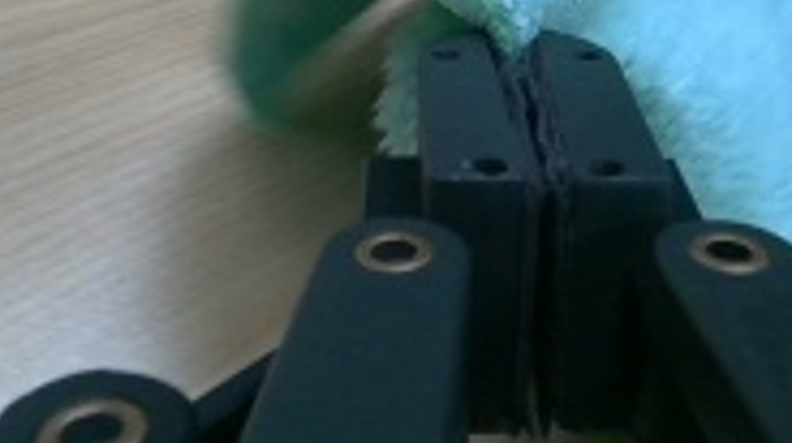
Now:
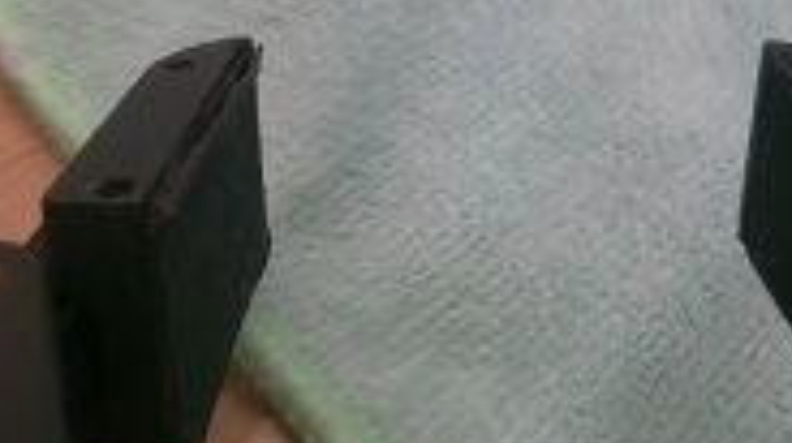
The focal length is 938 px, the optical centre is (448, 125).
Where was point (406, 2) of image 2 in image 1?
hidden
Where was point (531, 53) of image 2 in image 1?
hidden
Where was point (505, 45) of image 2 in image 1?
hidden
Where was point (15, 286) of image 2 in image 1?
on the gripper
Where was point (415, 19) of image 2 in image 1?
hidden
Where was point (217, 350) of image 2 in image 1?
on the gripper
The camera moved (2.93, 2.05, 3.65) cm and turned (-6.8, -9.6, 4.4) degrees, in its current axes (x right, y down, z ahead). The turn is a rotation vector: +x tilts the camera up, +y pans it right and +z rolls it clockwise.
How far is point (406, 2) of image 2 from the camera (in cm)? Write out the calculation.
Match in image 1: hidden, so can't triangulate
Estimated depth ≈ 14.8 cm
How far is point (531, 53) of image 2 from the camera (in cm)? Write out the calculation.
Match in image 1: hidden, so can't triangulate
Estimated depth ≈ 14.7 cm
